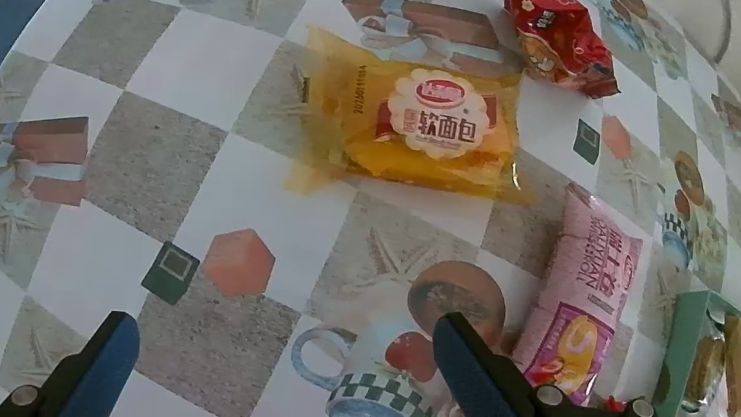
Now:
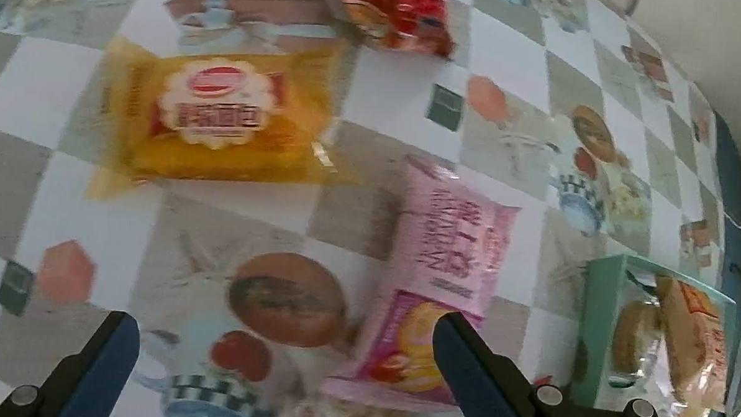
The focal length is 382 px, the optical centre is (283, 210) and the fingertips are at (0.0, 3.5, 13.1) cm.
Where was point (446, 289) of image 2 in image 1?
[597, 305]
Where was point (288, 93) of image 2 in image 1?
[496, 115]
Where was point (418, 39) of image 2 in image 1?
[578, 78]
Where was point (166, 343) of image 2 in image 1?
[343, 341]
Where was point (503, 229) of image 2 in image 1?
[635, 257]
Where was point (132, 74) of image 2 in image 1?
[357, 70]
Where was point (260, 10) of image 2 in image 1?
[435, 24]
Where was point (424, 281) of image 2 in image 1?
[582, 297]
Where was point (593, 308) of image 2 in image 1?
[678, 337]
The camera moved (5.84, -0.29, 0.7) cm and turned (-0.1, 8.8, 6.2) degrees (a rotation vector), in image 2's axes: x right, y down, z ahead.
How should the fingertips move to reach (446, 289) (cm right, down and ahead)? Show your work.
Match in image 1: (597, 305)
Lens distortion: too large to triangulate
Estimated depth ≈ 13.4 cm
Right of the camera ≈ 6.2 cm
Down from the camera ≈ 3.0 cm
From the fingertips = (right, down, depth) - fingertips = (6.2, 3.0, 13.4) - (0.0, 3.5, 13.1) = (6.2, -0.5, 0.3) cm
If I closed now, would that point be between the fingertips? no
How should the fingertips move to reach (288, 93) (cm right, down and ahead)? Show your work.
Match in image 1: (496, 115)
Lens distortion: too large to triangulate
Estimated depth ≈ 13.6 cm
Right of the camera = (x - centre x) * depth / focal length = (288 - 283) * 13.6 / 382 = 0.2 cm
Down from the camera = (y - centre y) * depth / focal length = (93 - 210) * 13.6 / 382 = -4.2 cm
From the fingertips = (right, down, depth) - fingertips = (0.2, -4.2, 13.6) - (0.0, 3.5, 13.1) = (0.2, -7.7, 0.5) cm
If I closed now, would that point be between the fingertips? no
